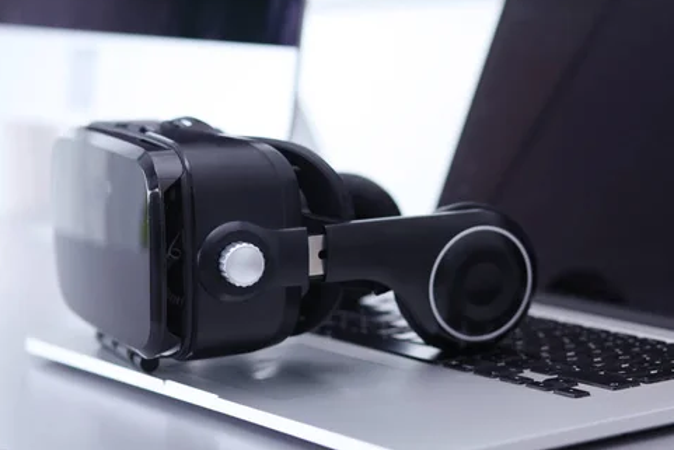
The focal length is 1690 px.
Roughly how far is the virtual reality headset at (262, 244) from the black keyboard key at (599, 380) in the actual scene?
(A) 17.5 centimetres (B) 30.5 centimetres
A
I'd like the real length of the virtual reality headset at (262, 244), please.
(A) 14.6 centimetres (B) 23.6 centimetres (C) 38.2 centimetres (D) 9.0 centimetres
B
